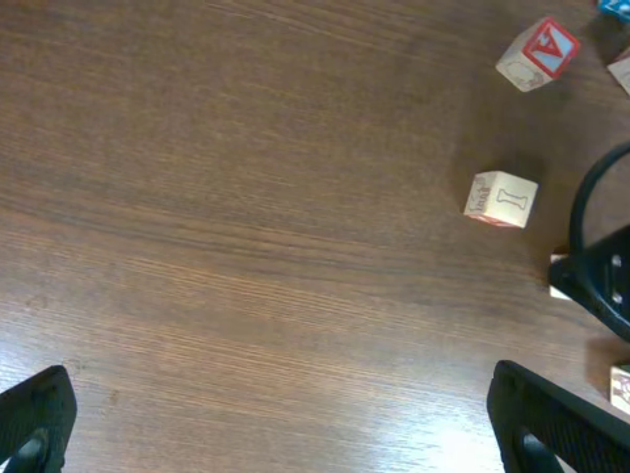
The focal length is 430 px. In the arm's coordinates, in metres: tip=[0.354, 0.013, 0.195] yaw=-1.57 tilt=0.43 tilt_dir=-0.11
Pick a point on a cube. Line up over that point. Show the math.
Cube: pixel (540, 54)
Spot straight below the gripper: (267, 277)
Error right in the image ≈ 0.174 m
Error up in the image ≈ 0.149 m
Image right, in the arm's axes = (cos(yaw), sin(yaw)) = (cos(-1.57), sin(-1.57)) = (0.001, -1.000)
Image up, in the arm's axes = (-sin(yaw), cos(yaw)) = (1.000, 0.001)
Move = error right · image right + error up · image up = 0.174 · (0.001, -1.000) + 0.149 · (1.000, 0.001) = (0.149, -0.174) m
New position = tip + move = (0.354, 0.013) + (0.149, -0.174) = (0.503, -0.161) m
Length of the move = √(0.149² + (-0.174)²) = 0.229 m
Lined up already (within 0.02 m)? 0.229 ≥ 0.02, so no
